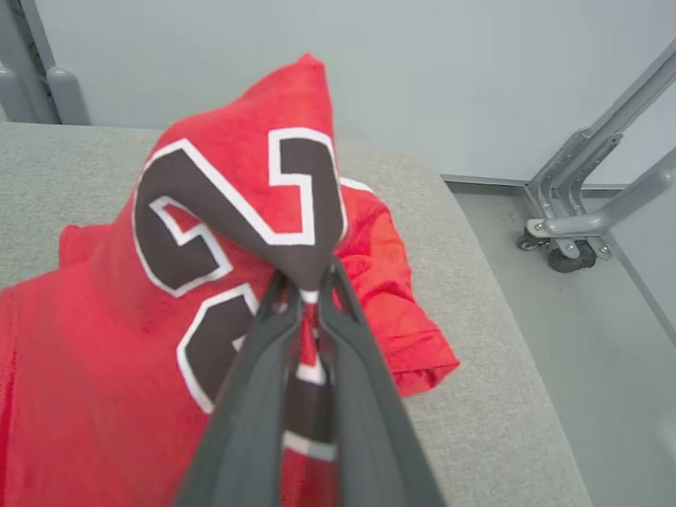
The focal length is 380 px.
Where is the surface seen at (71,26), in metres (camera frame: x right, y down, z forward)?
(-0.360, -0.307, 0.468)

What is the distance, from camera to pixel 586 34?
0.626m

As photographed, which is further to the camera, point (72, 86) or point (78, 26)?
point (72, 86)

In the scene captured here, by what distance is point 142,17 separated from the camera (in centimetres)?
47.9

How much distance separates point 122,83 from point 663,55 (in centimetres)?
93.3

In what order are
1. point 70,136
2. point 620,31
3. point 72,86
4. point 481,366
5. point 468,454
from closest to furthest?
point 468,454, point 481,366, point 70,136, point 72,86, point 620,31

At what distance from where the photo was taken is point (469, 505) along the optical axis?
0.205 meters

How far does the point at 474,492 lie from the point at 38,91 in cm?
72.8

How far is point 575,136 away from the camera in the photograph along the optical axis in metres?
0.831

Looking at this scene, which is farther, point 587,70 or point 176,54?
point 587,70

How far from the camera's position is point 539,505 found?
0.214 meters

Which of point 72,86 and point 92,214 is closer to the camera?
point 92,214

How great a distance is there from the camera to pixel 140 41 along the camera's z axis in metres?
0.504

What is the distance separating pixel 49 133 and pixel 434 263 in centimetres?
32.0

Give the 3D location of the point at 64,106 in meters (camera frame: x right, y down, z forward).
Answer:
(-0.429, -0.232, 0.551)

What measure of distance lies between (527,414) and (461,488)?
66 millimetres

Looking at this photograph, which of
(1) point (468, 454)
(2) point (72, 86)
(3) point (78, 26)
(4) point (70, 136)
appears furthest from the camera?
(2) point (72, 86)

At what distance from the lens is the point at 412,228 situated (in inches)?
12.36

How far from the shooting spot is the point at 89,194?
0.819 ft

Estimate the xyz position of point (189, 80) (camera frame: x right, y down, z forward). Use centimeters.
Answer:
(-23.3, -27.2, 56.9)

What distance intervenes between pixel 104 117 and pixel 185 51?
188 mm

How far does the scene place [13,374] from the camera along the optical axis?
0.560 ft

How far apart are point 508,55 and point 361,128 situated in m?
0.272
